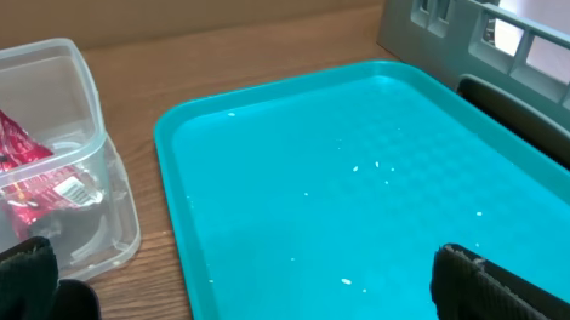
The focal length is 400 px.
Projected onto the approach axis, the distance from the fingertips to the teal tray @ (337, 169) comes to 22 centimeters.
To bring the tool in line with the teal tray, nudge it right.
